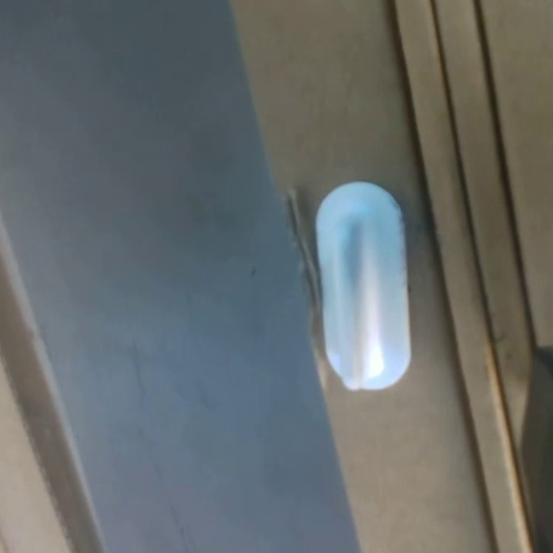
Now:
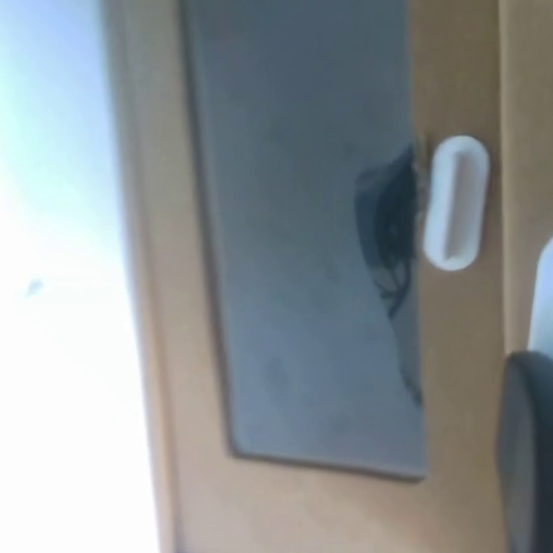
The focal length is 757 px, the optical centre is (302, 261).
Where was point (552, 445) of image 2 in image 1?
on the gripper
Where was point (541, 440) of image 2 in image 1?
on the gripper
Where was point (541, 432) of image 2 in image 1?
on the gripper
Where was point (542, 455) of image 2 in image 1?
on the gripper
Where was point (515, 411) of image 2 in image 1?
on the gripper
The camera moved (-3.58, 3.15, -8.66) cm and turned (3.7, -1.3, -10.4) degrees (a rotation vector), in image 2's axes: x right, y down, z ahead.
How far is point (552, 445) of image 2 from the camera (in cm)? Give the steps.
Same point in image 1: it moves with the camera, so can't triangulate
Depth ≈ 8.6 cm
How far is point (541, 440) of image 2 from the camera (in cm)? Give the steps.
Same point in image 1: it moves with the camera, so can't triangulate
Depth ≈ 8.9 cm
